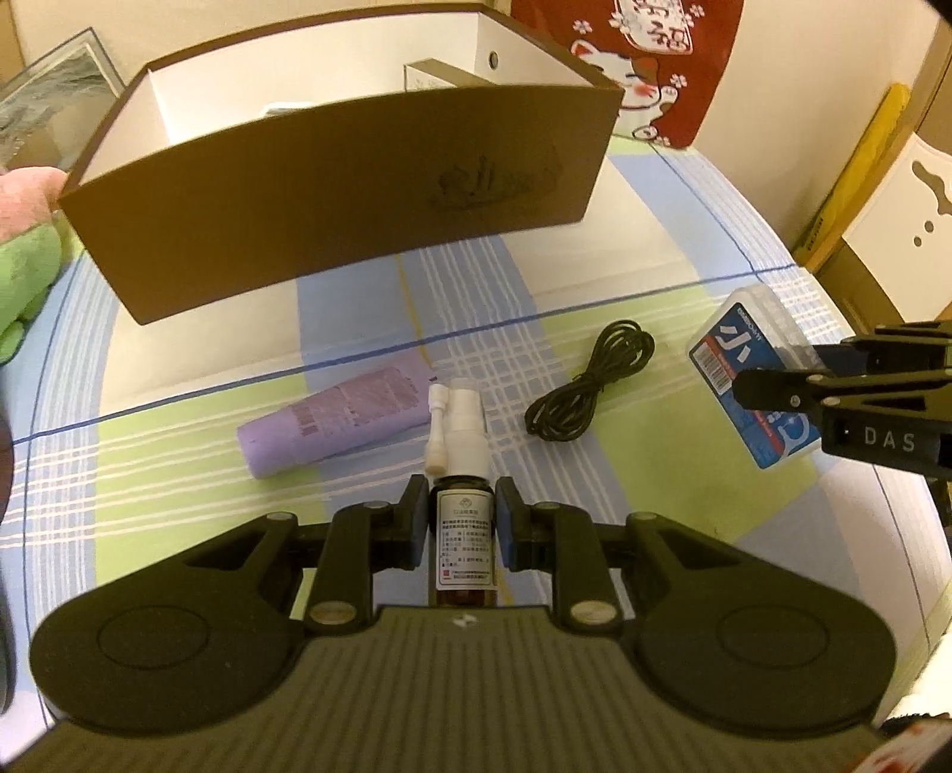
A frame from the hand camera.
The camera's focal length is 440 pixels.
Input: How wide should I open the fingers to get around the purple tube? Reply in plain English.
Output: For the purple tube, the width is 3.2 centimeters.
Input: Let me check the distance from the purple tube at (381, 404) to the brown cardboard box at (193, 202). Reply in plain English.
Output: The distance from the purple tube at (381, 404) to the brown cardboard box at (193, 202) is 15.1 centimeters.
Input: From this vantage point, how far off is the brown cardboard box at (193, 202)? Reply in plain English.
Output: Seen from the camera, the brown cardboard box at (193, 202) lies at a depth of 19.2 centimeters.
